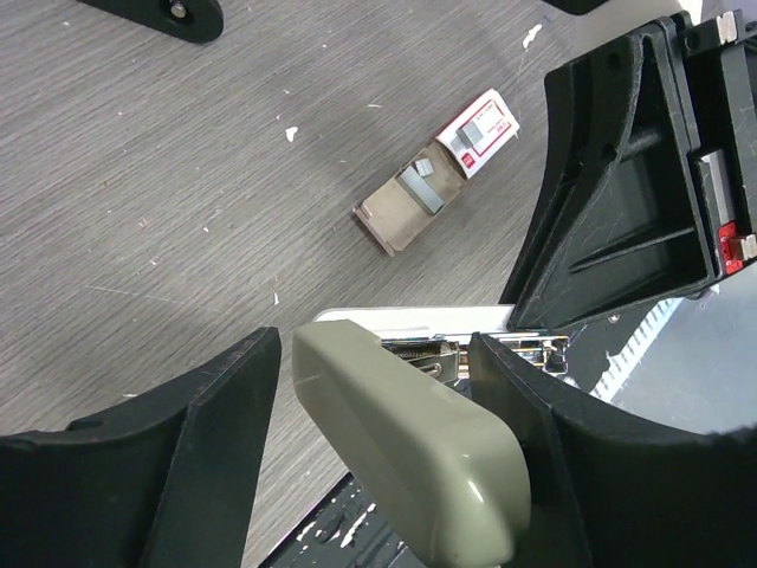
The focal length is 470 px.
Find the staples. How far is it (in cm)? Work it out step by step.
Pixel: (420, 189)
Endpoints: (402, 173), (439, 210)
Size in the image = √((439 - 402)² + (210 - 173)²) = 52 px
Real size ≈ 3.7 cm
Depth = focal length × real size / size in the image = 470 × 3.7 / 52 = 33.4 cm
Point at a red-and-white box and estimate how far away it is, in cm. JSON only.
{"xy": [479, 130], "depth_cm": 33.7}
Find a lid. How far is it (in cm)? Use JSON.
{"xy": [414, 450], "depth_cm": 8.4}
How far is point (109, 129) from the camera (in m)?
0.26
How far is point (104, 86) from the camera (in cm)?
25.6
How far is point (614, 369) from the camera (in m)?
0.40
